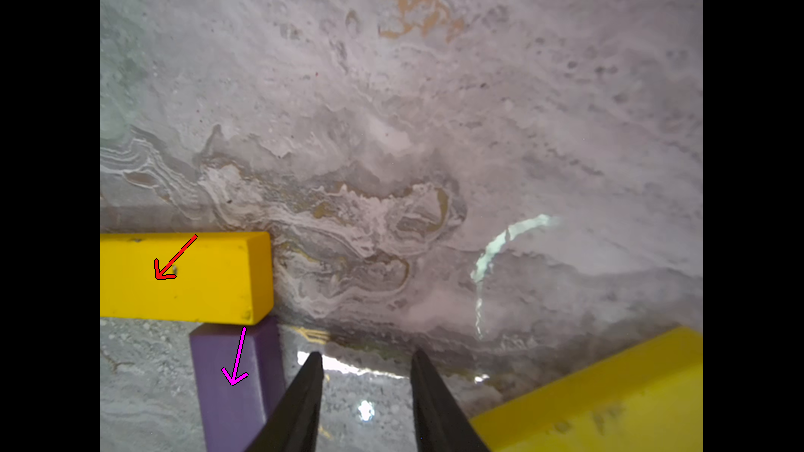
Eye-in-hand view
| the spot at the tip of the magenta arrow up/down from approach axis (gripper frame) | down 0.5 centimeters |
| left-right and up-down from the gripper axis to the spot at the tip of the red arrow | left 7.7 centimeters, up 2.9 centimeters |
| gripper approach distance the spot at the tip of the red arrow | 1.3 centimeters |
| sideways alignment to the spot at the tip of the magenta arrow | left 4.9 centimeters |
